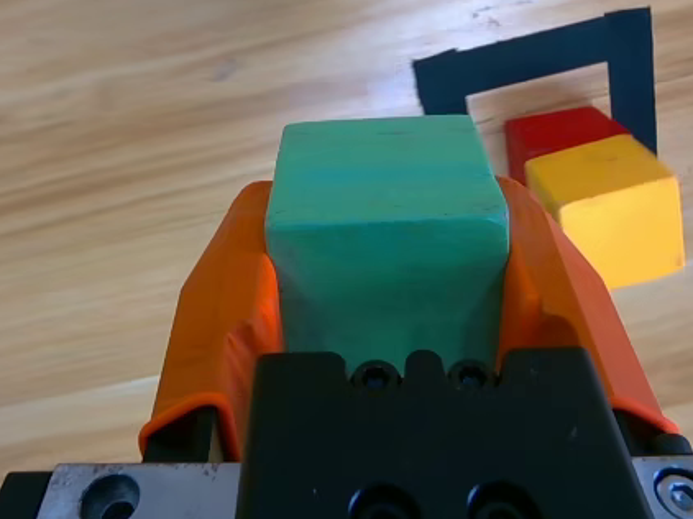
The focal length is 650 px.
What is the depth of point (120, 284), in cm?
31.1
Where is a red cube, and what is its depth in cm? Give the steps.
Location: (536, 135)
Opposite edges: (508, 155), (600, 112)
Size in the image = sqrt((600 - 508)^2 + (155 - 112)^2) = 102 px
True size ≈ 4.3 cm
Distance = focal length * true size / size in the image = 650 * 4.3 / 102 = 27.4 cm
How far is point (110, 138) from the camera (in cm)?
28.4
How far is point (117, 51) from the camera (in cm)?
26.9
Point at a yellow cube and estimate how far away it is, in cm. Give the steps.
Location: (613, 197)
Opposite edges: (575, 147), (672, 271)
Size in the image = sqrt((672 - 575)^2 + (271 - 147)^2) = 157 px
True size ≈ 5.5 cm
Distance = focal length * true size / size in the image = 650 * 5.5 / 157 = 22.8 cm
